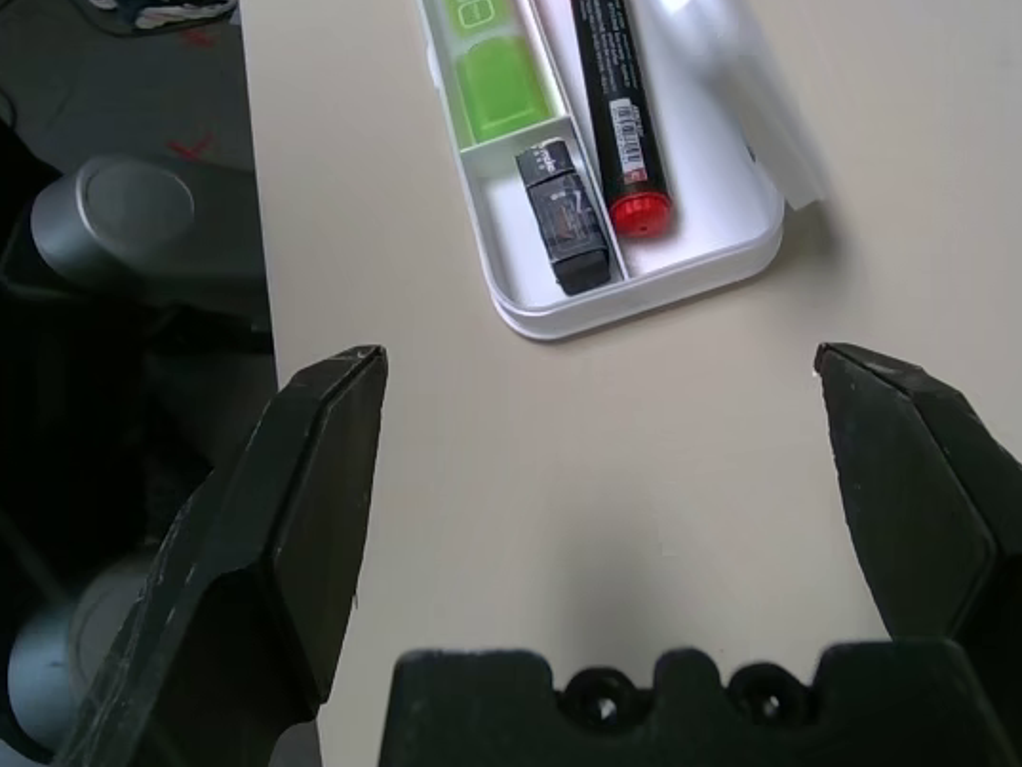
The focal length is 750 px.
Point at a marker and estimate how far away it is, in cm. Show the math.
Pixel: (628, 158)
Edges: (586, 83), (640, 70)
Apparent size = √((640 − 586)² + (83 − 70)²) = 56 px
True size ≈ 1.7 cm
Depth = focal length × true size ÷ apparent size = 750 × 1.7 ÷ 56 = 22.8 cm
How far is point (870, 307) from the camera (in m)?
0.201
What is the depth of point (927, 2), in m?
0.236
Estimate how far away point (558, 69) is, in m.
0.249
